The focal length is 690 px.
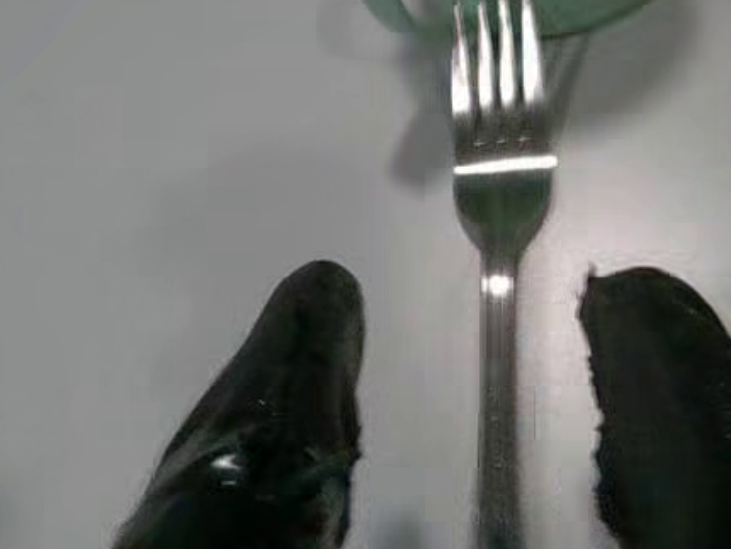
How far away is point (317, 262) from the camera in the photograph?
0.349ft

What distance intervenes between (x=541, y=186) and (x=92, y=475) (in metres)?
0.127

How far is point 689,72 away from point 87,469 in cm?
18.0

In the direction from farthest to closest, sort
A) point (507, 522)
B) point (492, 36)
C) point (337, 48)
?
point (337, 48), point (492, 36), point (507, 522)

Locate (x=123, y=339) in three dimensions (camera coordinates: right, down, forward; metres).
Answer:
(-0.063, 0.017, 0.187)

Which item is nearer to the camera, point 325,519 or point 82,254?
point 325,519

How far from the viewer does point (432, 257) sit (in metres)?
0.168

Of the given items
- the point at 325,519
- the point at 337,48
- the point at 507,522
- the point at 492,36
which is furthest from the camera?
the point at 337,48

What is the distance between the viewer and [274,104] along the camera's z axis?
21.1cm

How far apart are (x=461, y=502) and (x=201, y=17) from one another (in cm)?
18.8

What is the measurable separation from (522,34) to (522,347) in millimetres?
77

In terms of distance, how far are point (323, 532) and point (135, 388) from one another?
0.118m

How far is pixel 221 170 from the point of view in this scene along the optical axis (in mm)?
205

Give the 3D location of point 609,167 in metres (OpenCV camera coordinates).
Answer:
(0.060, -0.026, 0.165)

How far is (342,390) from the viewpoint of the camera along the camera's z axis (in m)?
0.081

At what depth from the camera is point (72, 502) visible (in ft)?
0.555

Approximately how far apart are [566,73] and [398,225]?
0.205 feet

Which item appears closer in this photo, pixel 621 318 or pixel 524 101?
pixel 621 318

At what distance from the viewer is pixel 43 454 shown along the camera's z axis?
0.178 m

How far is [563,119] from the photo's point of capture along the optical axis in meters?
0.175

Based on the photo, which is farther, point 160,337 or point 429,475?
point 160,337

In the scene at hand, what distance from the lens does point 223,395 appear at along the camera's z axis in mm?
73

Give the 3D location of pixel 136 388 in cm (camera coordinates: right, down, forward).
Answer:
(-5.6, 2.8, 17.9)
